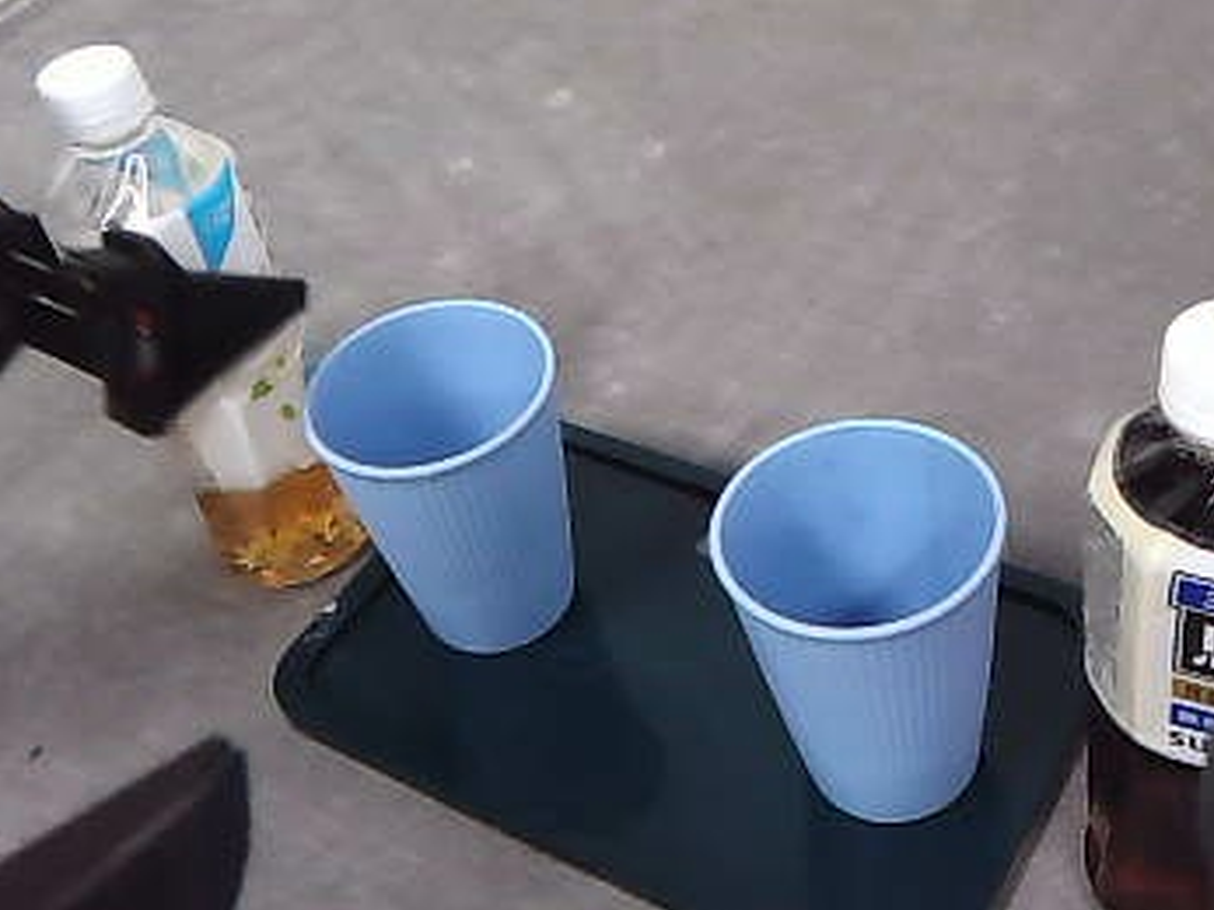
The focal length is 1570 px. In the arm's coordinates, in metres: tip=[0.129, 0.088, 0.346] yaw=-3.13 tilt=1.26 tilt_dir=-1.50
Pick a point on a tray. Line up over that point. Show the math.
Tray: pixel (620, 743)
Spot straight below the gripper: below the image
Error right in the image ≈ -0.092 m
Error up in the image ≈ 0.257 m
Image right, in the arm's axes = (cos(yaw), sin(yaw)) = (cos(-3.13), sin(-3.13)) = (-1.000, -0.012)
Image up, in the arm's axes = (-sin(yaw), cos(yaw)) = (0.012, -1.000)
Move = error right × image right + error up × image up = -0.092 × (-1.000, -0.012) + 0.257 × (0.012, -1.000) = (0.095, -0.256) m
Target = tip + move = (0.129, 0.088) + (0.095, -0.256) = (0.224, -0.168) m
Length of the move = √(0.095² + (-0.256)²) = 0.273 m
Lined up before moving (within 0.02 m)? 0.273 ≥ 0.02, so no
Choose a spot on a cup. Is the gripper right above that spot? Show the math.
Cup: pixel (862, 530)
Spot straight below the gripper: below the image
Error right in the image ≈ -0.002 m
Error up in the image ≈ 0.276 m
Image right, in the arm's axes = (cos(yaw), sin(yaw)) = (cos(-3.13), sin(-3.13)) = (-1.000, -0.012)
Image up, in the arm's axes = (-sin(yaw), cos(yaw)) = (0.012, -1.000)
Move = error right × image right + error up × image up = -0.002 × (-1.000, -0.012) + 0.276 × (0.012, -1.000) = (0.005, -0.276) m
Target = tip + move = (0.129, 0.088) + (0.005, -0.276) = (0.134, -0.188) m
Length of the move = √(0.005² + (-0.276)²) = 0.276 m
Lined up (within 0.02 m)? 0.276 ≥ 0.02, so no
